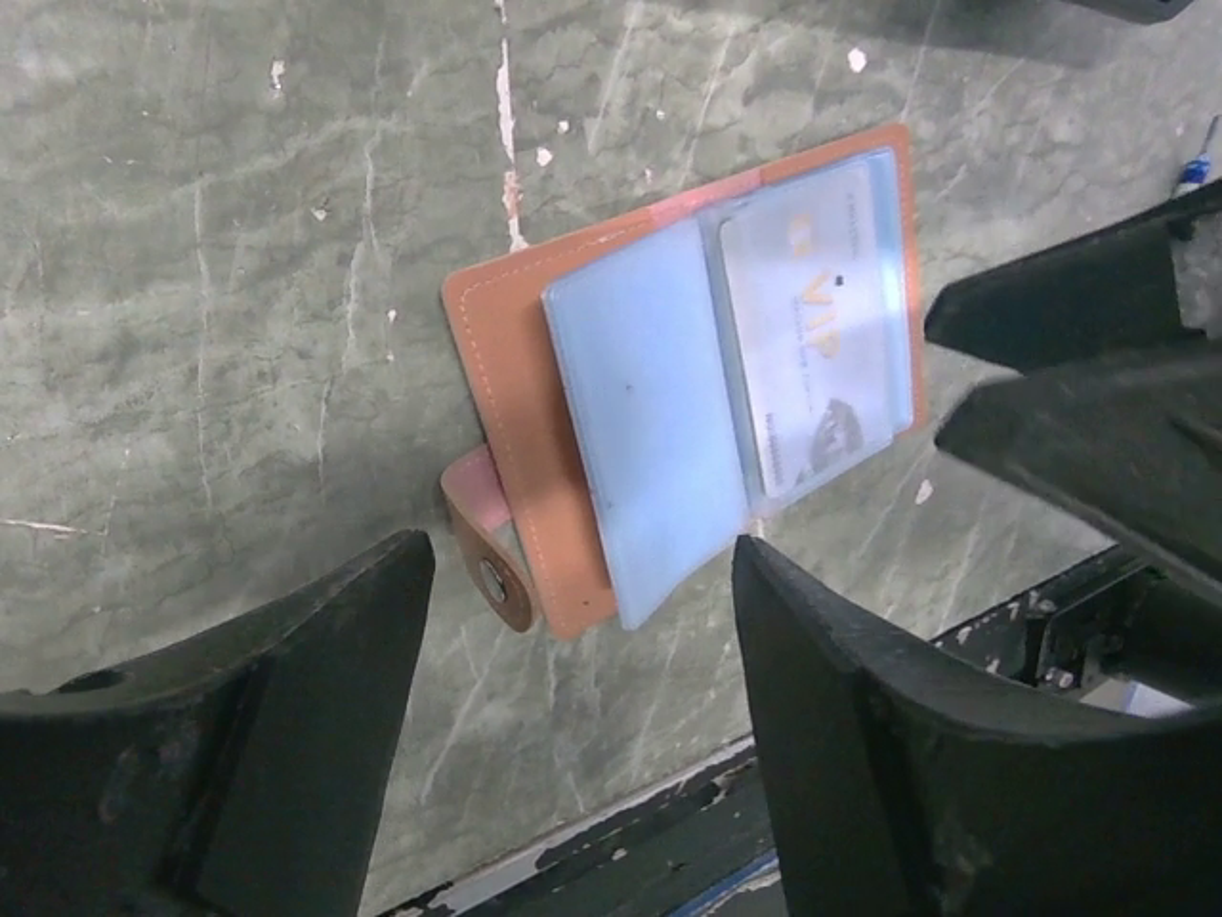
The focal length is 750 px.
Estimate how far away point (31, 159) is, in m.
0.126
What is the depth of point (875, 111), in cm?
23.1
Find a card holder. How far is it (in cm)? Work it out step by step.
Location: (566, 562)
Endpoints: (638, 210), (746, 523)
Apparent size = √((746 - 638)² + (523 - 210)²) = 331 px
Real size ≈ 9.7 cm
Depth = focal length × real size / apparent size = 750 × 9.7 / 331 = 22.0 cm
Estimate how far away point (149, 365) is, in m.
0.143
